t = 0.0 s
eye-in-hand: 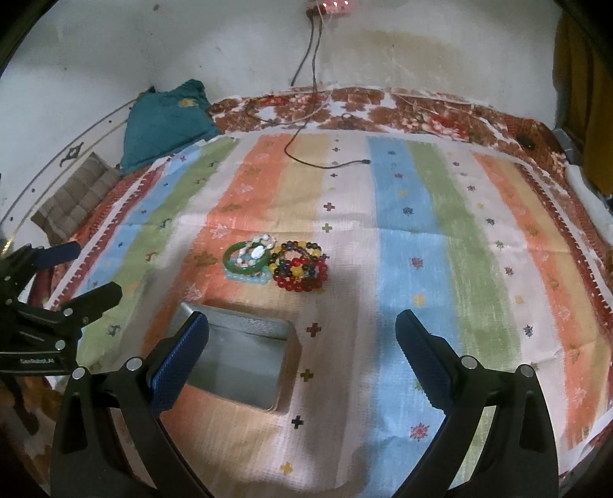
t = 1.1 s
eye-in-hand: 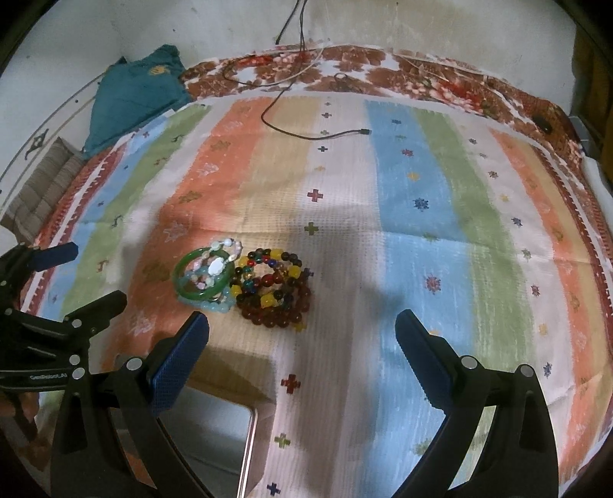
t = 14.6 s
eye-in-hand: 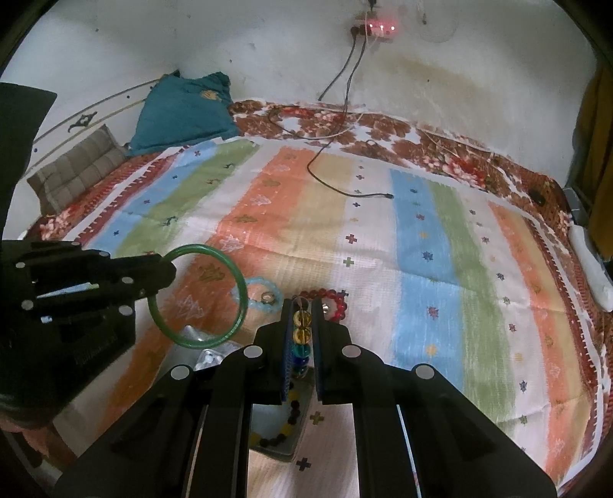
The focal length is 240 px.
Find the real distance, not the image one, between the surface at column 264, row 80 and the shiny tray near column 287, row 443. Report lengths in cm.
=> 118.1 cm
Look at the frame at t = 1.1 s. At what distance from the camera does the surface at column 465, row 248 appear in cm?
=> 24.6 cm
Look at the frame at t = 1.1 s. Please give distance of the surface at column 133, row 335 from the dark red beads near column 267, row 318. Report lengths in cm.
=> 17.0 cm
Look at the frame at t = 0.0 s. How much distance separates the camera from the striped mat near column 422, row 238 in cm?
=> 34.5 cm
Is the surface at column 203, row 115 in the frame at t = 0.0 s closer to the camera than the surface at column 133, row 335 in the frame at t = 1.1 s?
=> no
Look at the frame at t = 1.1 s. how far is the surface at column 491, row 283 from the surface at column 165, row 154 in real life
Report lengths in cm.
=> 60.4 cm
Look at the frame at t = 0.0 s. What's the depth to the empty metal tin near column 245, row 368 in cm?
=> 24.9 cm
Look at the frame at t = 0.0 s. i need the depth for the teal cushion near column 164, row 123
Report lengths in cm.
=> 69.5 cm
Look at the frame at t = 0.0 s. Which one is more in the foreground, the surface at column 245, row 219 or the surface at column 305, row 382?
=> the surface at column 305, row 382
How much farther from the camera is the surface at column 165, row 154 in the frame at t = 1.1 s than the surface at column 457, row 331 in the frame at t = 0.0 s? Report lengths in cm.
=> 15.5 cm
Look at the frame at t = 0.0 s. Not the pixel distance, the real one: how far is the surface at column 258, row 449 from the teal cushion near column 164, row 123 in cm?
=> 100.5 cm
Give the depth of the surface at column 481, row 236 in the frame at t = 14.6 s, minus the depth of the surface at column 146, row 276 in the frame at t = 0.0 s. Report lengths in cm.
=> 9.5 cm
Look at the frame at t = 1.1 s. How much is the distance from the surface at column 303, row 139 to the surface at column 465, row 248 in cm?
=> 30.8 cm
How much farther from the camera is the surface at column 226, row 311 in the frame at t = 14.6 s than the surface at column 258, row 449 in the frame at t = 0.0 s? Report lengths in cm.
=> 11.1 cm
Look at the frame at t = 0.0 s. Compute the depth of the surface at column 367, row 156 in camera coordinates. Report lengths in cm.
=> 53.3 cm
